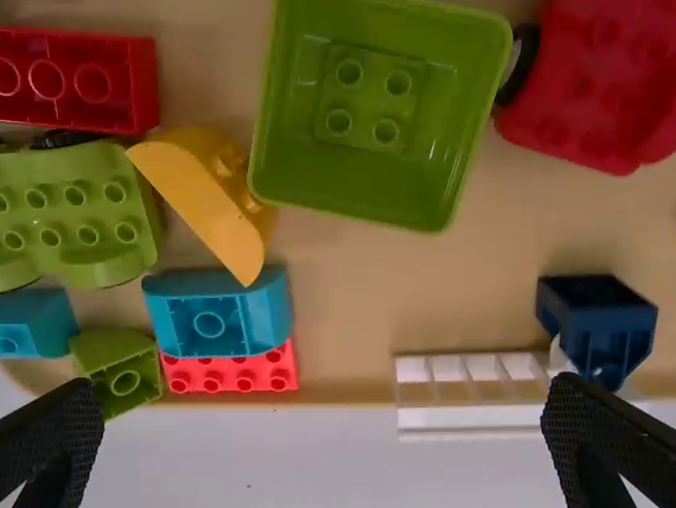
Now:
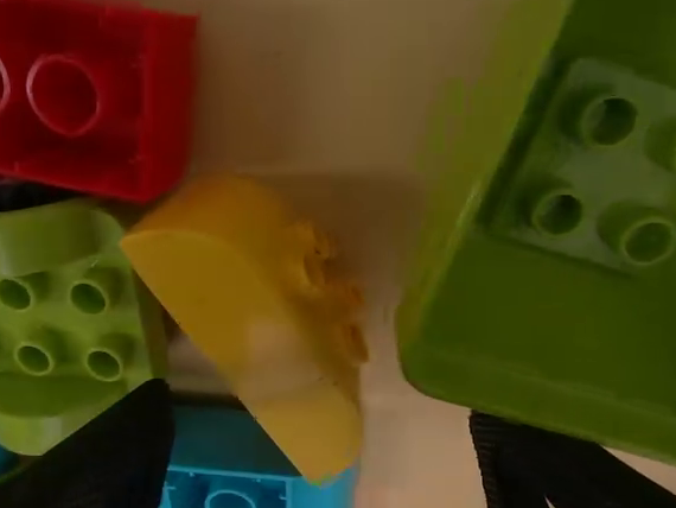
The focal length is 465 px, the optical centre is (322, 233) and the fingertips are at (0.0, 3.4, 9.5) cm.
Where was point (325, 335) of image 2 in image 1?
[239, 198]
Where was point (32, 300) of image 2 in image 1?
[84, 198]
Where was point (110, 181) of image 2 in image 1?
[119, 125]
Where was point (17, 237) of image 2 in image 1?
[75, 158]
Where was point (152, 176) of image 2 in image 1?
[139, 118]
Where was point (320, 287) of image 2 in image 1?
[234, 173]
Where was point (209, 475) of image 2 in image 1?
[192, 299]
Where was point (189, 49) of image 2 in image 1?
[152, 54]
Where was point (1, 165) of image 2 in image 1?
[63, 123]
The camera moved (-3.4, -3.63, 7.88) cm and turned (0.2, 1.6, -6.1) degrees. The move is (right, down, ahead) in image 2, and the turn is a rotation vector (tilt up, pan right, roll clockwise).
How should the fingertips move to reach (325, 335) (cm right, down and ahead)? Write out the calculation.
Match in image 1: (239, 198)
Lens distortion: small
Without the rotation = (239, 198) rotated by (-0.2, -1.6, 6.1) degrees = (230, 190)
Disparity in y = 190 - 335 = -145 px
Pixels from centre = 190 - 233 = -43 px
Depth = (focal length * move down - pixels from centre * move ahead) / disparity = (465 * (-3.63) - (-43) * 7.88) / (-145) = (-1687.95 - (-338.84)) / (-145) = -1349.11 / (-145) = 9.3 cm
Right of the camera = (x - centre x) * depth / focal length = (325 - 322) * 9.3 / 465 = 0.1 cm
Down from the camera = (y - centre y) * depth / focal length = (335 - 233) * 9.3 / 465 = 2.0 cm
From the fingertips = (right, down, depth) - fingertips = (0.1, 2.0, 9.3) - (0.0, 3.4, 9.5) = (0.1, -1.4, -0.2) cm
Between the fingers? maybe
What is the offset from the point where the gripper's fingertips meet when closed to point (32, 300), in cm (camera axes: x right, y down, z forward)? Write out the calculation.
Match in image 1: (84, 198)
Lens distortion: small
Without the rotation = (84, 198) rotated by (-0.2, -1.6, 6.1) degrees = (73, 173)
Disparity in y = 173 - 300 = -127 px
Pixels from centre = 173 - 233 = -60 px
Depth = (focal length * move down - pixels from centre * move ahead) / disparity = (465 * (-3.63) - (-60) * 7.88) / (-127) = (-1687.95 - (-472.8)) / (-127) = -1215.15 / (-127) = 9.6 cm
Right of the camera = (x - centre x) * depth / focal length = (32 - 322) * 9.6 / 465 = -6.0 cm
Down from the camera = (y - centre y) * depth / focal length = (300 - 233) * 9.6 / 465 = 1.4 cm
From the fingertips = (right, down, depth) - fingertips = (-6.0, 1.4, 9.6) - (0.0, 3.4, 9.5) = (-6.0, -2.0, 0.1) cm
Between the fingers? no
